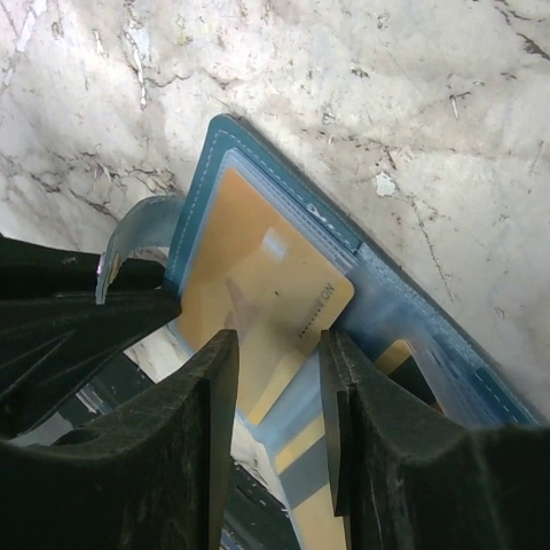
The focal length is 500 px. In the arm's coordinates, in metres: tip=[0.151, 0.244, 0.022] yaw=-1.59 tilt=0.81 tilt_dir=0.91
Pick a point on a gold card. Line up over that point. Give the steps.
Gold card: pixel (265, 289)
Where the gripper would land: (298, 329)
Gap right in the image ≈ -0.014 m
Gap up in the image ≈ 0.010 m
Image right, in the arm's axes = (cos(yaw), sin(yaw)) = (cos(-1.59), sin(-1.59)) = (-0.019, -1.000)
Image up, in the arm's axes = (-sin(yaw), cos(yaw)) = (1.000, -0.019)
Move = gap right × image right + gap up × image up = -0.014 × (-0.019, -1.000) + 0.010 × (1.000, -0.019) = (0.010, 0.014) m
New position = tip + move = (0.151, 0.244) + (0.010, 0.014) = (0.161, 0.258) m
Distance to move = √(0.010² + 0.014²) = 0.017 m
Lined up already (within 0.02 m)? 0.017 < 0.02, so yes
